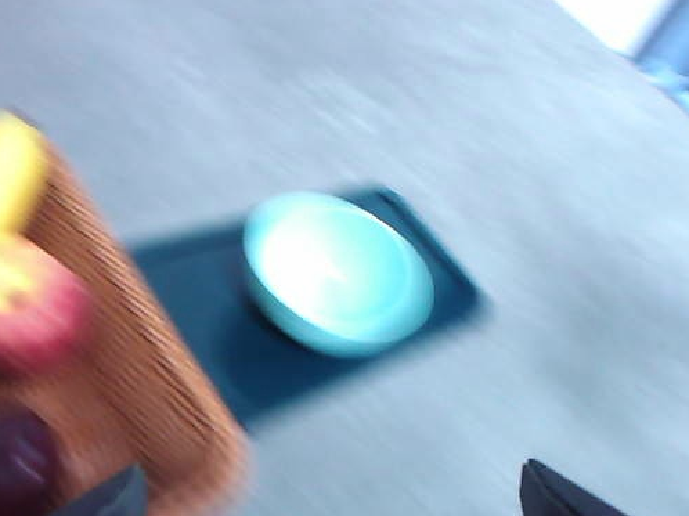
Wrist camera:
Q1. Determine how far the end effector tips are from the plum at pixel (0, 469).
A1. 0.210 m

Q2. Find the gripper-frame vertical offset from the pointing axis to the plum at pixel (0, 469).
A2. down by 0.081 m

